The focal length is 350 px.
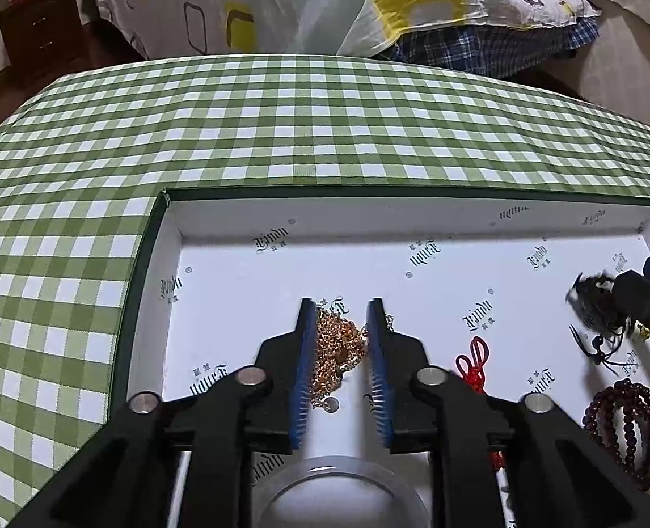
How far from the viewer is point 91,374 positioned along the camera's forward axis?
131mm

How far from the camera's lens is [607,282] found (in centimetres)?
15.3

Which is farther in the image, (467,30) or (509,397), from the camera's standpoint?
(467,30)

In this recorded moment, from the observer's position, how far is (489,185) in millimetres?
212

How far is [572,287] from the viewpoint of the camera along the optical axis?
166 millimetres

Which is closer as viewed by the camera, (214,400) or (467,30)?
(214,400)

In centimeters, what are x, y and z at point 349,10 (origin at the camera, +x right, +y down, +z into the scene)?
(2.4, -26.8, 30.0)

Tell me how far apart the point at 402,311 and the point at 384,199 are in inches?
2.05

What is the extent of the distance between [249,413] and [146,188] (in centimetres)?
17.4

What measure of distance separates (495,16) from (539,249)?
0.550 m

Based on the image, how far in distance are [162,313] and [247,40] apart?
1.575 feet

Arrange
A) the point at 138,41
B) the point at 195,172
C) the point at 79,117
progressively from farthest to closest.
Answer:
the point at 138,41, the point at 79,117, the point at 195,172

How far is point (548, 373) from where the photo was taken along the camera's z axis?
5.54 inches

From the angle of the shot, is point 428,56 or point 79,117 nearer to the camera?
point 79,117

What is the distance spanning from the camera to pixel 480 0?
403 mm

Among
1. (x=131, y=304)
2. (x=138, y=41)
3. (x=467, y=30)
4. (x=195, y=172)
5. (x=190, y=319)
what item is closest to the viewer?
(x=131, y=304)

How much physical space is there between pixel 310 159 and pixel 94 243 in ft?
0.477

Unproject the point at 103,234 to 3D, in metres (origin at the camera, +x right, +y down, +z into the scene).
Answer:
(-0.127, -0.013, 0.170)

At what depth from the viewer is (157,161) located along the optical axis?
217 millimetres

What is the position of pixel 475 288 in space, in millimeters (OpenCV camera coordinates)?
(75, 14, 165)

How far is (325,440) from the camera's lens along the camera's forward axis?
0.414ft

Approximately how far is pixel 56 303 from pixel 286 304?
0.127 meters

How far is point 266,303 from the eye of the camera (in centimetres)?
15.6
